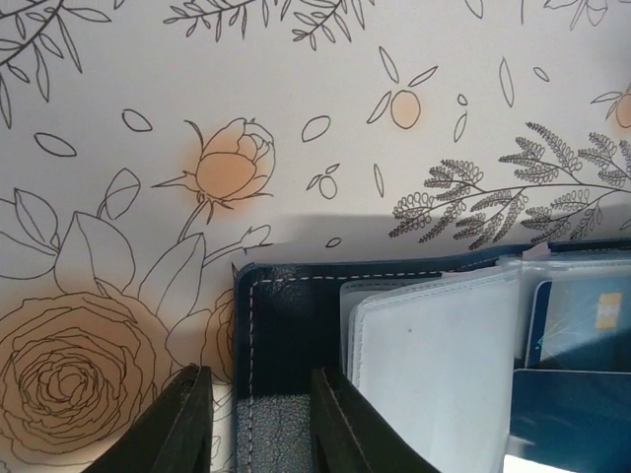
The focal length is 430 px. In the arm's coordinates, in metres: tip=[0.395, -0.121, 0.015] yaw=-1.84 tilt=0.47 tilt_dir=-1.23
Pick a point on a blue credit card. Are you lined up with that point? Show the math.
Blue credit card: at (599, 330)
Where the gripper would land: (257, 382)
Gap right in the picture ≈ 0.106 m
Gap up in the picture ≈ -0.002 m
Picture right, in the arm's axes = (cos(yaw), sin(yaw)) = (cos(-1.84), sin(-1.84)) = (-0.266, -0.964)
Picture up, in the arm's axes = (-sin(yaw), cos(yaw)) = (0.964, -0.266)
Move = gap right × picture right + gap up × picture up = 0.106 × (-0.266, -0.964) + (-0.002) × (0.964, -0.266) = (-0.030, -0.102) m
Target = tip + move = (0.395, -0.121) + (-0.030, -0.102) = (0.365, -0.223) m
Length of the move = √((-0.030)² + (-0.102)²) = 0.106 m
Lined up (within 0.02 m)? 0.106 ≥ 0.02, so no
